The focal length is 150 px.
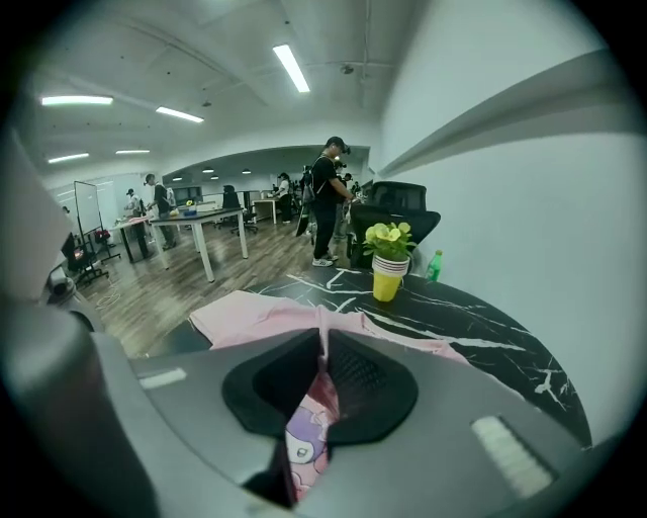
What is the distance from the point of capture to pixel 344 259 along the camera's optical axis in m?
2.271

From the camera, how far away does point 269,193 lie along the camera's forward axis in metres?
4.448

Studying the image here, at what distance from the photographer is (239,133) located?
3.120 m

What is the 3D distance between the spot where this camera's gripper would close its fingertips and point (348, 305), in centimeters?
22.1

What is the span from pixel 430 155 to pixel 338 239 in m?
2.261

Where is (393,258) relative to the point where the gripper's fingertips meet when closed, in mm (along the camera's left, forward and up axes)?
(-138, 181, 46)

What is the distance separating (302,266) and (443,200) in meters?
1.710

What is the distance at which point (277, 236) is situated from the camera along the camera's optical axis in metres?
3.247

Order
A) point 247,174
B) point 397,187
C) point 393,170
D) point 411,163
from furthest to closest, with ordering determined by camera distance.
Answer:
point 247,174 → point 393,170 → point 411,163 → point 397,187

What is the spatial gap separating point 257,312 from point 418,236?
3.070 feet

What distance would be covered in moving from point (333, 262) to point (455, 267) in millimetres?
1492

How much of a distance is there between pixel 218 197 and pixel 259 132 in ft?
6.983

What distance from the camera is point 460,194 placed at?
2.619 feet

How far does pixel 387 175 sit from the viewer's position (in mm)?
2729

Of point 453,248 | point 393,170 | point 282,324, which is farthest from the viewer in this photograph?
point 393,170

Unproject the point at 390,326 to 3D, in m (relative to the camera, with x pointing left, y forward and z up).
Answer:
(-0.118, 0.257, -0.133)

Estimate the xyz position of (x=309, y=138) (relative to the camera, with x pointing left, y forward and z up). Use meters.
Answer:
(0.421, 3.122, 2.798)

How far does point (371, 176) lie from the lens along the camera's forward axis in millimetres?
3721

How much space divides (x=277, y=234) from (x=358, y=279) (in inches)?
130.13

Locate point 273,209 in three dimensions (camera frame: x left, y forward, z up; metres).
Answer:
(1.581, 4.238, 1.322)

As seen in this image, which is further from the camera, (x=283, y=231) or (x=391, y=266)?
(x=283, y=231)

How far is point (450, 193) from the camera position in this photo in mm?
916

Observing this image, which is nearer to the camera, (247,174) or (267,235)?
(267,235)

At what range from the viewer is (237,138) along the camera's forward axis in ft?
10.473

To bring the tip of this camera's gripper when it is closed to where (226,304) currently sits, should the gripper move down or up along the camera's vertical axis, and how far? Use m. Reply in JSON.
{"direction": "down", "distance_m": 0.053}

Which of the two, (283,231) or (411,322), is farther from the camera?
(283,231)

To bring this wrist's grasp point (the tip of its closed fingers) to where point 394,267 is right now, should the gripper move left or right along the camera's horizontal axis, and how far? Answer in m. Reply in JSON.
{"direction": "right", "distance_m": 0.136}
